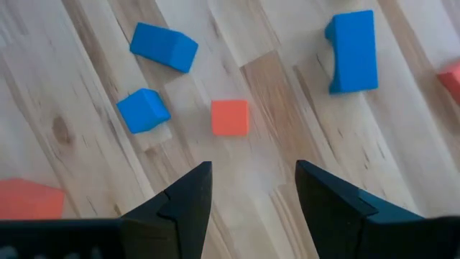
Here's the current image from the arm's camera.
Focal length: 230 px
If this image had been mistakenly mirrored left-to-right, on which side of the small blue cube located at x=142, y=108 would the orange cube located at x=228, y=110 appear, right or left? Left.
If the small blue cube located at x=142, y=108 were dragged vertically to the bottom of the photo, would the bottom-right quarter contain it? No.
